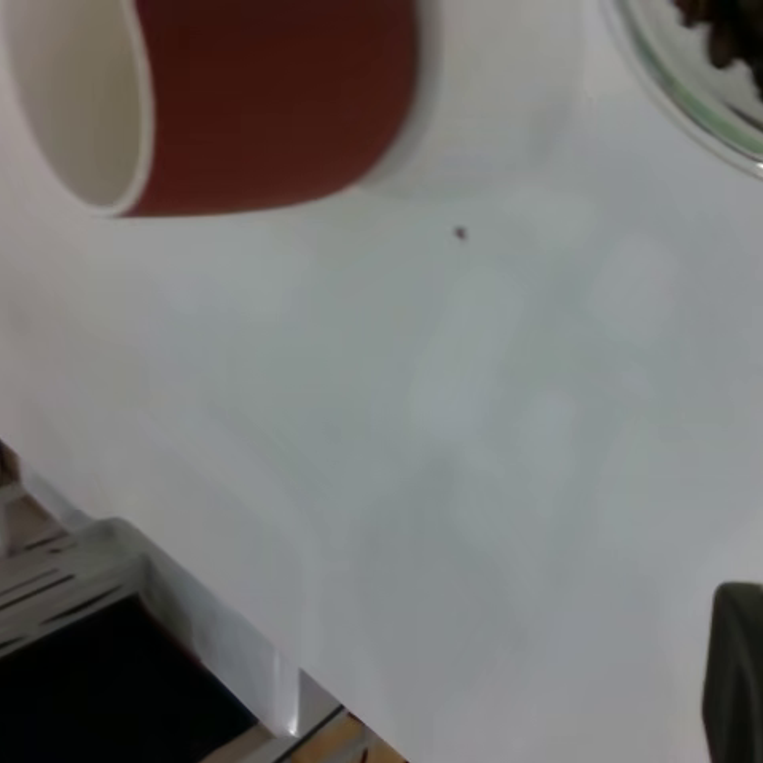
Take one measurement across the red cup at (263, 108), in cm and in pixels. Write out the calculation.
Real size: about 10.7 cm
Opposite edges: (23, 108), (408, 108)
Size in the image = 408 - 23 = 385 px
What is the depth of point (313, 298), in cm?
35.8
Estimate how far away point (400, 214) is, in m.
0.310
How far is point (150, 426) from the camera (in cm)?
49.1
